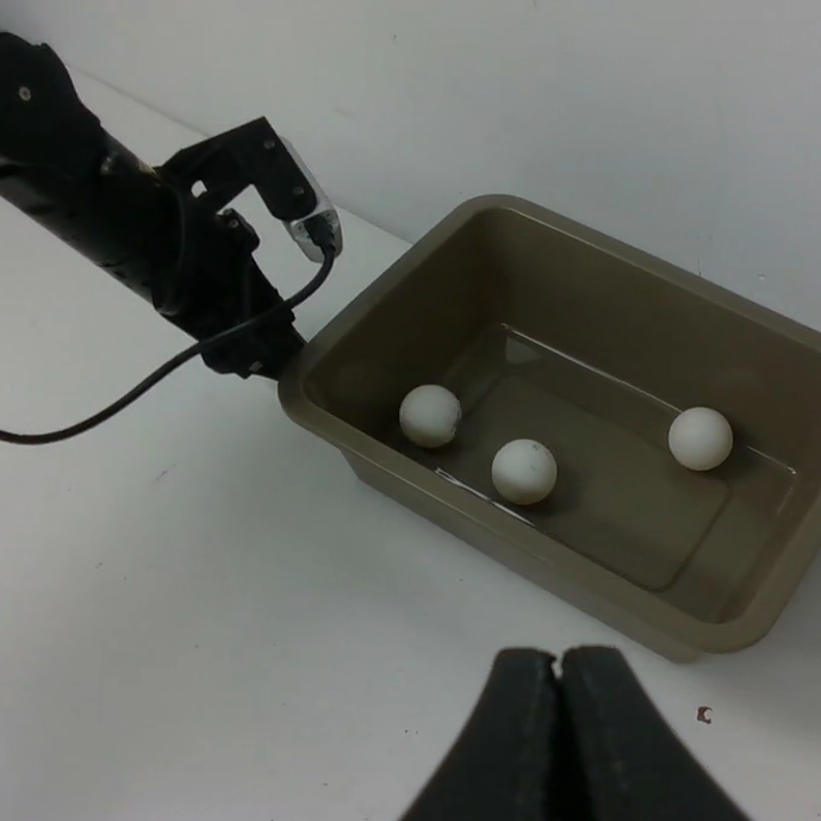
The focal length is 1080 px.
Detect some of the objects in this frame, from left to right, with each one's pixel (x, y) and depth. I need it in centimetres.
1. white ball: [430, 415], 69.2 cm
2. white ball: [524, 472], 66.0 cm
3. white ball: [700, 439], 67.9 cm

